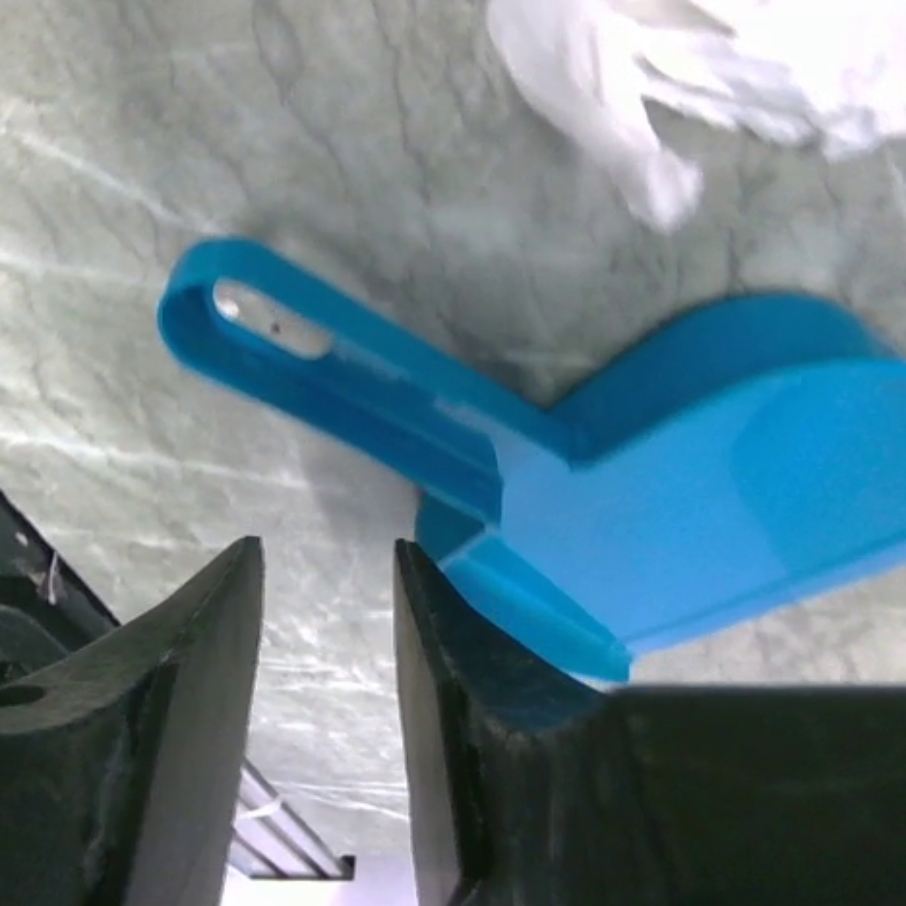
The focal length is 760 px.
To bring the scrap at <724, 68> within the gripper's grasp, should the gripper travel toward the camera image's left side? no
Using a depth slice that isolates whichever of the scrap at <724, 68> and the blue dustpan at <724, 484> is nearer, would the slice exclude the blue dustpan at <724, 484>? yes
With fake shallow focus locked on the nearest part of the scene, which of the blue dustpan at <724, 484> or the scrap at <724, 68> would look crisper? the scrap
